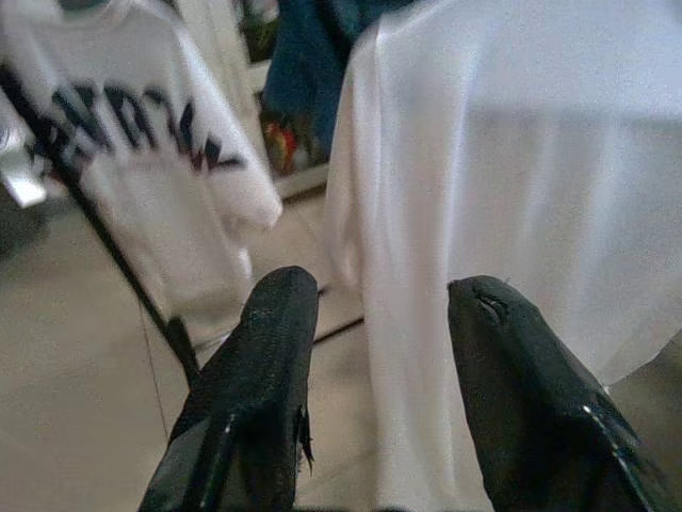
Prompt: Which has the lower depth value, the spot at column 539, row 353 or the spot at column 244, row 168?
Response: the spot at column 539, row 353

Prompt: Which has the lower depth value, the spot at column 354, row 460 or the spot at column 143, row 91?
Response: the spot at column 143, row 91

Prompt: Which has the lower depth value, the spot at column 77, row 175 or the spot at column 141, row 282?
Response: the spot at column 77, row 175

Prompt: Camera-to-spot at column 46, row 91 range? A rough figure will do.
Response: ~585 millimetres

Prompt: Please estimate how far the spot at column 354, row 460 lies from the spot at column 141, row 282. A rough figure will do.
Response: ~536 millimetres

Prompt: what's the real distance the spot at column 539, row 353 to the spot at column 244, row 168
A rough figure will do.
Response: ~570 millimetres

